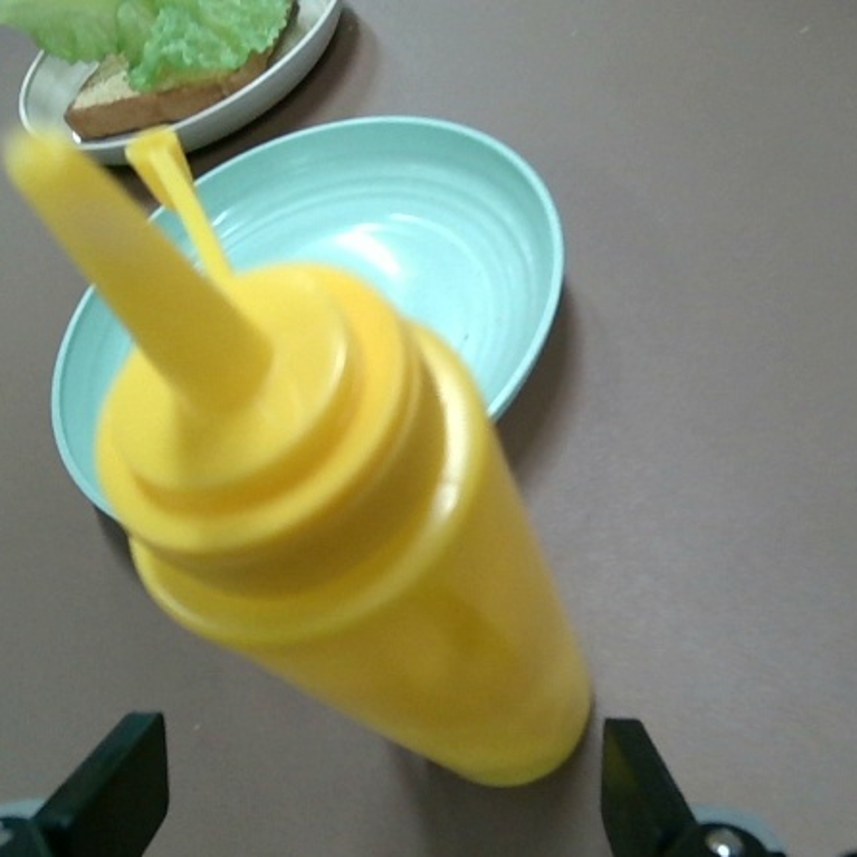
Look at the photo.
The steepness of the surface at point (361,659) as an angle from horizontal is 90°.
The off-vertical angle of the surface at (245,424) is 76°.
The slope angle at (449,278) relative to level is 4°.
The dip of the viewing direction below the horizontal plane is 53°.
